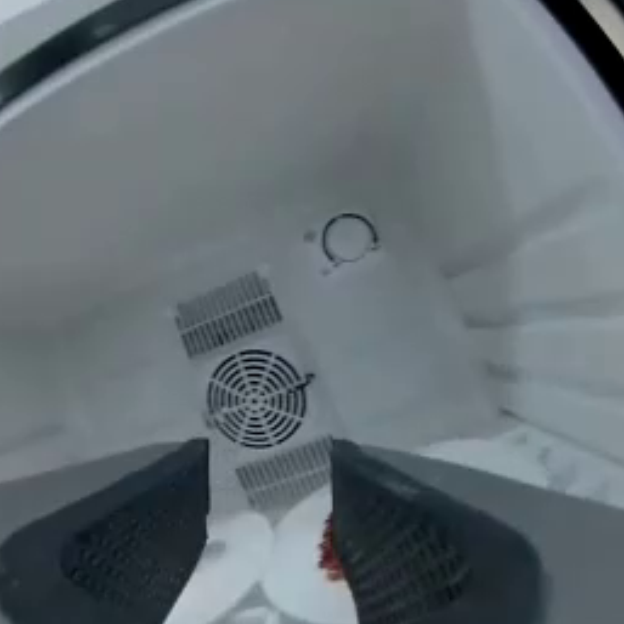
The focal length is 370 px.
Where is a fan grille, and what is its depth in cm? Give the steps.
Position in the image: (256, 396)
Edge pixels: (207, 399), (307, 399)
Apparent size = 307 - 207 = 100 px
True size: about 8.1 cm
Depth = focal length * true size / apparent size = 370 * 8.1 / 100 = 30.0 cm
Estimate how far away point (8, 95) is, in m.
0.119
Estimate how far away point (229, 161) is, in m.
0.206
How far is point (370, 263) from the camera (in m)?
0.296
